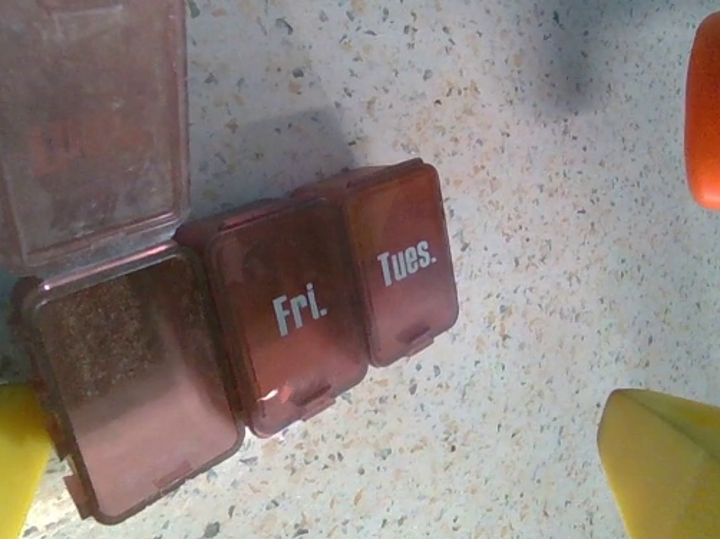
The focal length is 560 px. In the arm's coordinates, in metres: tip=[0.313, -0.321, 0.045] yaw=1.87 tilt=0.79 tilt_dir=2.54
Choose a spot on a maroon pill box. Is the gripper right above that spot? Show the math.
Maroon pill box: pixel (286, 314)
Where the gripper would land: (288, 401)
Offset right in the picture ≈ 0.000 m
Offset up in the picture ≈ 0.016 m
Picture right, in the arm's axes = (cos(yaw), sin(yaw)) = (cos(1.87), sin(1.87)) = (-0.295, 0.956)
Picture up, in the arm's axes = (-sin(yaw), cos(yaw)) = (-0.956, -0.295)
Move = offset right × picture right + offset up × picture up = 0.000 × (-0.295, 0.956) + 0.016 × (-0.956, -0.295) = (-0.015, -0.005) m
New position = tip + move = (0.313, -0.321) + (-0.015, -0.005) = (0.298, -0.326) m
Length of the move = √((-0.015)² + (-0.005)²) = 0.016 m
Lined up (within 0.02 m)? 0.016 < 0.02, so yes
